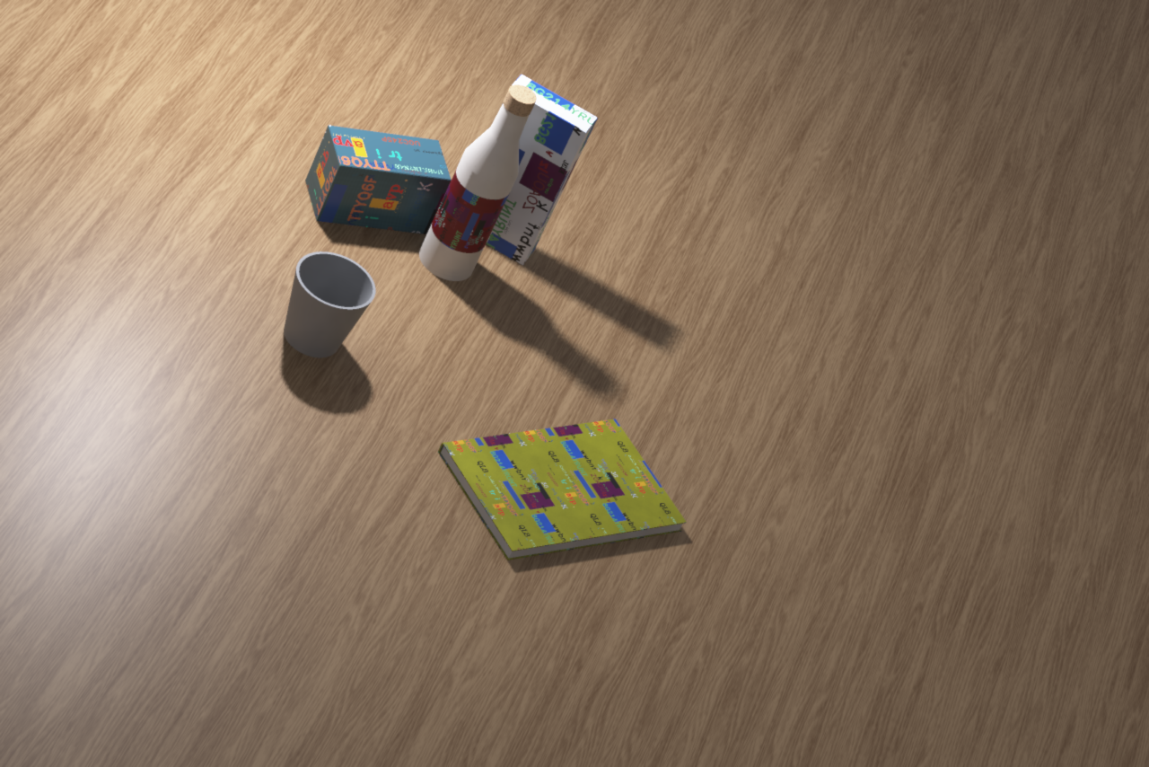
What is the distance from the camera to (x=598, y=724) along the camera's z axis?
2998mm

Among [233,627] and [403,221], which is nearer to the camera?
[233,627]

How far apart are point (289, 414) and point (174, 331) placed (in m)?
0.142

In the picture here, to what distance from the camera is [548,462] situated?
3.221 metres

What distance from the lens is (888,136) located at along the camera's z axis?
391.3cm

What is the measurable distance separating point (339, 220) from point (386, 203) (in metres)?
0.052

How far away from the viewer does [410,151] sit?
339.9cm

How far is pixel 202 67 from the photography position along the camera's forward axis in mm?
3505

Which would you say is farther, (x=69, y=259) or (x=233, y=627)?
(x=69, y=259)

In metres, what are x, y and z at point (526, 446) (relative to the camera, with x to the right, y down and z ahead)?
(-0.048, 0.063, 3.225)

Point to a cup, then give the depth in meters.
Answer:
(326, 303), 3.168 meters

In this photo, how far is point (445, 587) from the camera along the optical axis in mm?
3055

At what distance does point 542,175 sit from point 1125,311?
0.819 meters

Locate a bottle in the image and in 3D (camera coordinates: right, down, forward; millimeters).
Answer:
(478, 191), at (-98, -195, 3320)

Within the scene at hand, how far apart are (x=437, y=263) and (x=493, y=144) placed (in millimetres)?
158

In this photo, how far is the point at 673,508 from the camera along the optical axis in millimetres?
3240

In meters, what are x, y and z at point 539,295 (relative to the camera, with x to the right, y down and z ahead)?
(-0.036, -0.092, 3.434)

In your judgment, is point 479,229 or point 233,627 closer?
point 233,627

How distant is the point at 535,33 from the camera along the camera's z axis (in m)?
3.793
